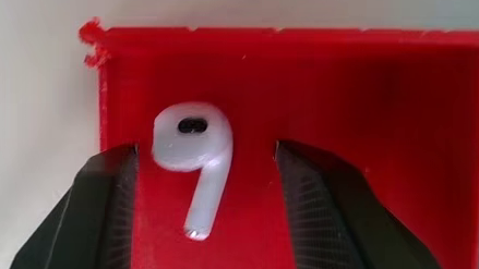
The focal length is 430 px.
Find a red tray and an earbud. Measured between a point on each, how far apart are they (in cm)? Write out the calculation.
Red tray: pixel (299, 76), depth ≈ 10.3 cm
Earbud: pixel (193, 137), depth ≈ 9.6 cm
Gap in the image plane ≈ 2.9 cm
Depth gap = 10.3 − 9.6 = 0.7 cm
Straight-line distance = √(gap in the image plane² + depth gap²) = √(2.9² + 0.7²) = 3.0 cm
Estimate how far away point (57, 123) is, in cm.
10.8
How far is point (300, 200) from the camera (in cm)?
8.4
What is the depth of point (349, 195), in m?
0.070
